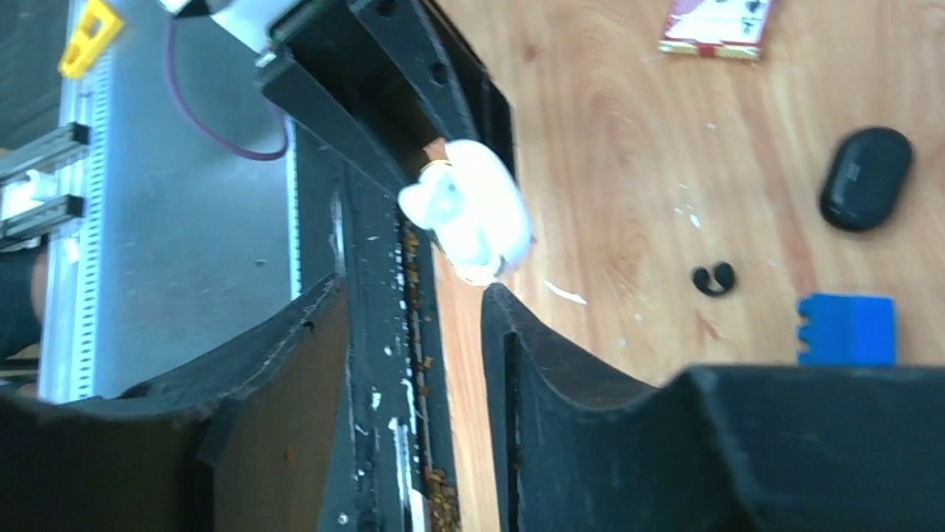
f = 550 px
### The black oval charging case at pixel [875, 154]: how long?
6.5 cm

### Give me the range from the camera to the block at pixel [849, 329].
30.6 cm

